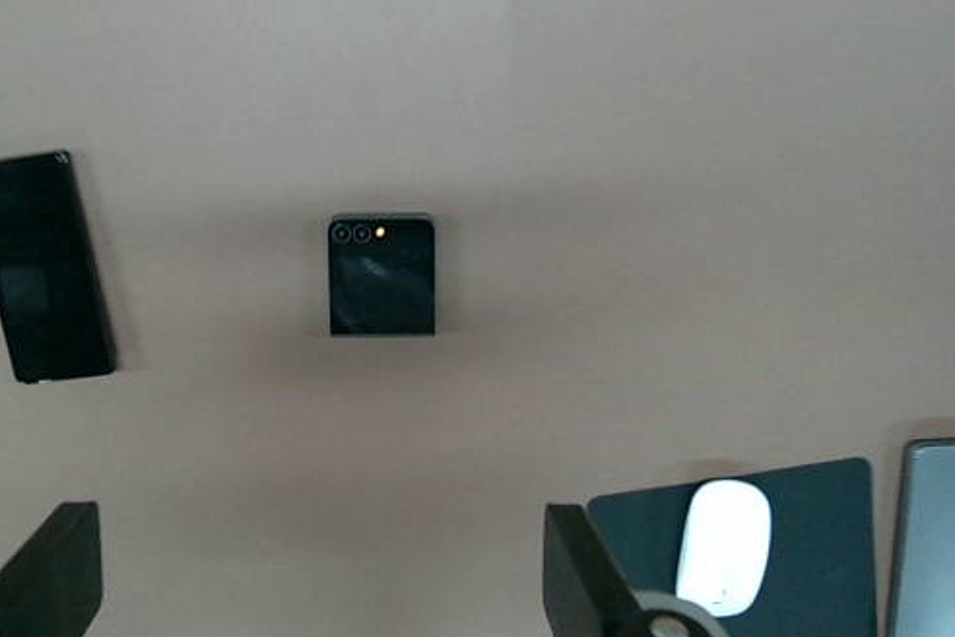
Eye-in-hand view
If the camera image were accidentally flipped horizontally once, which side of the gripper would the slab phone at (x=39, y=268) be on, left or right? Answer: Right
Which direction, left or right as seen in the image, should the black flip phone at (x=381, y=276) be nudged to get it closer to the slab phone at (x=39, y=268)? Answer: Left
